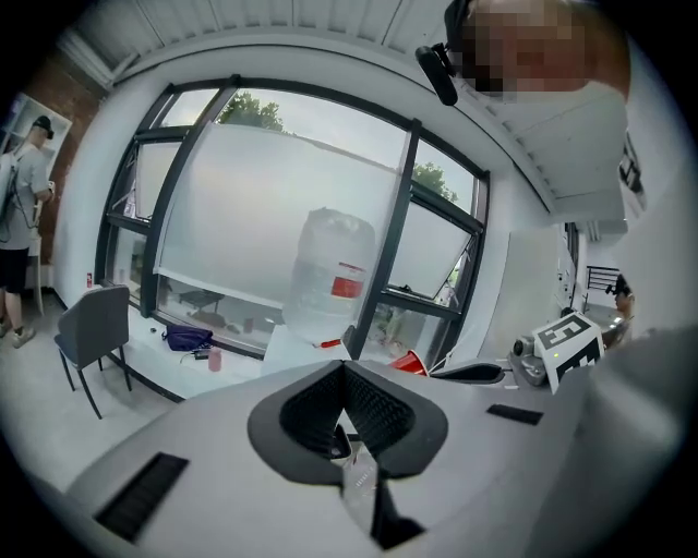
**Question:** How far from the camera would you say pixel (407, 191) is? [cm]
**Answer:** Approximately 107.6 centimeters

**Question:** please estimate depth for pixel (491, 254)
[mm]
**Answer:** Approximately 1185 millimeters

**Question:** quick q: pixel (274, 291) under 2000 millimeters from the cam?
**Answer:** Yes

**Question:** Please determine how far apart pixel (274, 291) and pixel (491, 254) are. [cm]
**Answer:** Approximately 179.9 centimeters

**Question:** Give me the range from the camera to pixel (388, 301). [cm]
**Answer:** Approximately 116.3 centimeters

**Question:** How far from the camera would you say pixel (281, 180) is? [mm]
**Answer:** Approximately 983 millimeters

